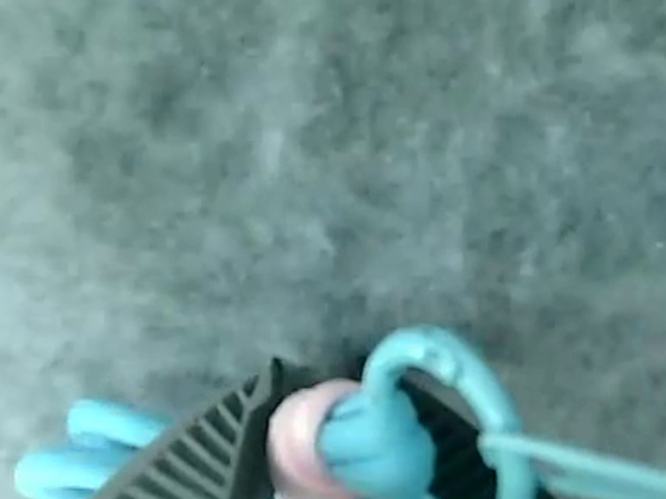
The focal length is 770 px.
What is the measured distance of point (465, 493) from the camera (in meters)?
0.095

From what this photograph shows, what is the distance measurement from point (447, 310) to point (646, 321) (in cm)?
3.1

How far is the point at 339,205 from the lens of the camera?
114 mm

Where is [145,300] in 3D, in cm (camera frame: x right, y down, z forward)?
(-2.9, 0.8, 12.1)

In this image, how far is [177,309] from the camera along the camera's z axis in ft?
0.399

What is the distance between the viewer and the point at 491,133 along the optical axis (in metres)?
0.109

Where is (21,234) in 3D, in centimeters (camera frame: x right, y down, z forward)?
(-4.6, -0.2, 11.9)

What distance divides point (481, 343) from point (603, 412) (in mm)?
24

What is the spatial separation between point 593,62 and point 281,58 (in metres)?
0.043

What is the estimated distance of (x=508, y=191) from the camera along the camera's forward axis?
0.111 m

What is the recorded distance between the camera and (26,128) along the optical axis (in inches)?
4.48

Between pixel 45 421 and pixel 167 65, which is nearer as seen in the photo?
pixel 167 65

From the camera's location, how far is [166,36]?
108 millimetres

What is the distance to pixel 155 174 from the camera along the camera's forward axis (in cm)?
11.5

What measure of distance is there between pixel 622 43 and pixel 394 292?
4.8 cm

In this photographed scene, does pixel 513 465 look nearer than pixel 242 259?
Yes

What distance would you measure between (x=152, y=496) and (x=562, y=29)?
0.079 metres

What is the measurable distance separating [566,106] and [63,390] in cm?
9.0

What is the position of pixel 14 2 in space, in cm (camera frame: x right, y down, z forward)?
(-4.2, -3.3, 10.8)

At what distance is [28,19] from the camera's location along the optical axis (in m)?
0.109
